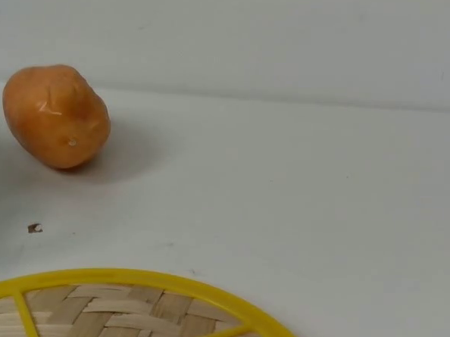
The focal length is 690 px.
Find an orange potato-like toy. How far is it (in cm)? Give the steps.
Location: (57, 118)
Opposite edges: (19, 71), (91, 158)
Size in pixels = √((91 - 19)² + (158 - 71)²) = 113 px
Actual size ≈ 6.8 cm
Distance from the camera = focal length × actual size / size in pixels = 690 × 6.8 / 113 = 41.5 cm
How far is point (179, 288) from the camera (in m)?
0.344
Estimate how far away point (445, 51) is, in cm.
53.9
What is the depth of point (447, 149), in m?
0.513
